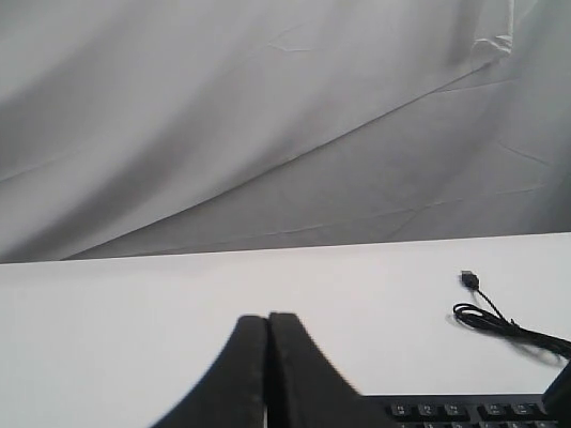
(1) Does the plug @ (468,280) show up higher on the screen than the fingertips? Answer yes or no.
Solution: Yes.
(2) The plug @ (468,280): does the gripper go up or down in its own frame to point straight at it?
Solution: Down.
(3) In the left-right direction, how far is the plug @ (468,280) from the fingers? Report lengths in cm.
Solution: 16.1 cm to the right.
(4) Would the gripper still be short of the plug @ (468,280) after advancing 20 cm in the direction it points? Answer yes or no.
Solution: Yes.
